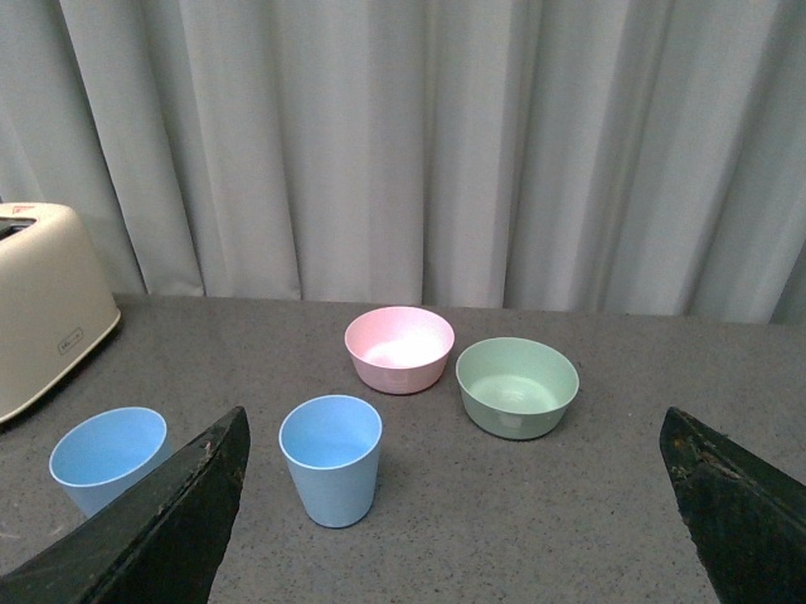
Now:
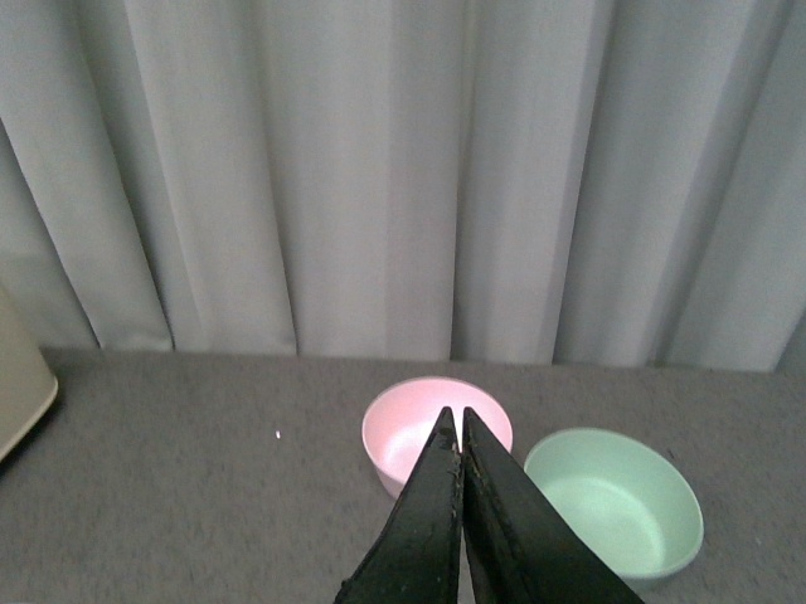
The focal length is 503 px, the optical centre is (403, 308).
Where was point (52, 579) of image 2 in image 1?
hidden
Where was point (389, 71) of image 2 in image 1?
[368, 78]
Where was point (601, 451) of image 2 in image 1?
[519, 353]
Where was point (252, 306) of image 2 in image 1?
[267, 258]
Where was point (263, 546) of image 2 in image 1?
[271, 410]
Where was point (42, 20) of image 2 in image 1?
[128, 44]
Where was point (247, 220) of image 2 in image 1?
[265, 189]
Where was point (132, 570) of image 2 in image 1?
[180, 422]
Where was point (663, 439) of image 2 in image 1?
[576, 356]
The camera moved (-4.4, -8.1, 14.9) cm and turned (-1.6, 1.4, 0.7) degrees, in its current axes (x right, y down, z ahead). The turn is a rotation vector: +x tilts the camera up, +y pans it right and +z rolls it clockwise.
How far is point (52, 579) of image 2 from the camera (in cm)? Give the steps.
In image 1: hidden, so can't triangulate
Estimated depth ≈ 34.3 cm
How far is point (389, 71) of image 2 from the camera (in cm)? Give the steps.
In image 1: (368, 78)
Lens distortion: small
Without the rotation = (368, 78) rotated by (1.6, -1.4, -0.7) degrees = (352, 61)
Shift in x = 352 - 389 = -37 px
Pixels from centre = 352 - 403 = -51 px
Depth = (focal length × move right - pixels from centre × move ahead) / shift = (503 × (-4.4) - (-51) × 14.9) / (-37) = (-2213.2 - (-759.9)) / (-37) = -1453.3 / (-37) = 39.3 cm
